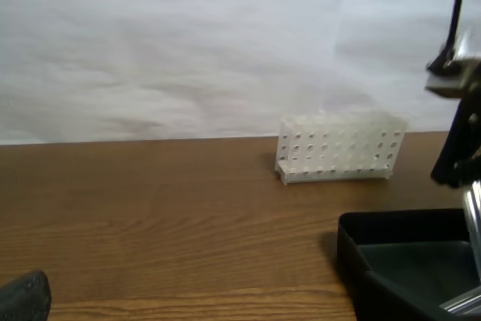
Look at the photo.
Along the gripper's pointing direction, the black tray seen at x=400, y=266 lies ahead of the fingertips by 190 millimeters.
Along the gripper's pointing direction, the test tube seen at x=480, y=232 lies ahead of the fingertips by 155 millimeters.
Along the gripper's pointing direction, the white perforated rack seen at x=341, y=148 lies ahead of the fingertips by 369 millimeters.
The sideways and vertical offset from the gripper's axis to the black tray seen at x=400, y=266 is 209 millimeters right and 161 millimeters down.
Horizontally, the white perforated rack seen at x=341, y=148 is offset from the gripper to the right.
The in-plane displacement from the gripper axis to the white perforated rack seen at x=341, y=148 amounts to 200 millimeters right and 96 millimeters down.
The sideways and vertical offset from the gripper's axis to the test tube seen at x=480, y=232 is 239 millimeters right and 89 millimeters down.
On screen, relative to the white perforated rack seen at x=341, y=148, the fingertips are lower.
